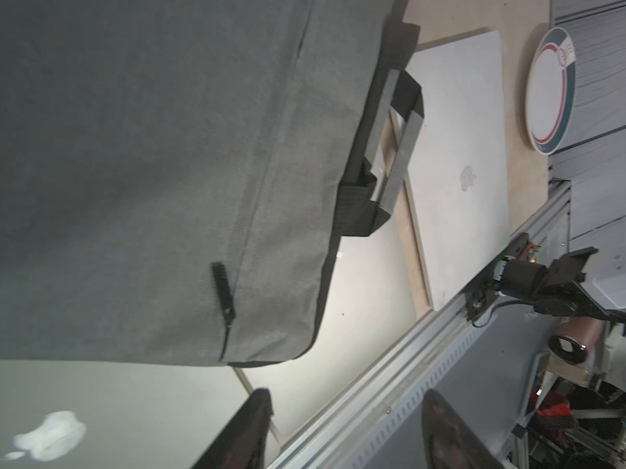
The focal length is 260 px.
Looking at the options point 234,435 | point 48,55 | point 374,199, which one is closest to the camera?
point 234,435

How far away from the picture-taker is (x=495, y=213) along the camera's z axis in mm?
418

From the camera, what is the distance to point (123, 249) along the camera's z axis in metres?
0.154

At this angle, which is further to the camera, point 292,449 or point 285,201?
point 292,449

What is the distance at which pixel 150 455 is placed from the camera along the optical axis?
0.208m

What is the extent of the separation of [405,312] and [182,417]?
26.9 cm

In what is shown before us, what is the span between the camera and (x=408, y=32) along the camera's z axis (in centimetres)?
22.4

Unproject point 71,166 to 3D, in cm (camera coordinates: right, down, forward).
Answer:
(-11.4, -3.0, 13.7)

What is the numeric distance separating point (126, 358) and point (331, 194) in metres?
0.165

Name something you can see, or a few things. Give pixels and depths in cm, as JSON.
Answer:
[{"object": "laptop bag", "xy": [116, 162], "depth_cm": 14.5}]

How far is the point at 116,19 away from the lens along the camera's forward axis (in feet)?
0.458

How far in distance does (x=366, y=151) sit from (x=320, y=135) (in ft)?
0.157

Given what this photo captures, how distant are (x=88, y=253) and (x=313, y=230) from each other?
13.3 centimetres

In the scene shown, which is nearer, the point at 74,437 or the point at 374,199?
the point at 74,437

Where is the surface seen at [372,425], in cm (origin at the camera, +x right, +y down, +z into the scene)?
(8.2, 24.3, 34.2)

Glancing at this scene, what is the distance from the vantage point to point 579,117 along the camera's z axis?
0.479 metres

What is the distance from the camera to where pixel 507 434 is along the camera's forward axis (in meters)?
0.593

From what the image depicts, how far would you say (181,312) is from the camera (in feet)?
0.566
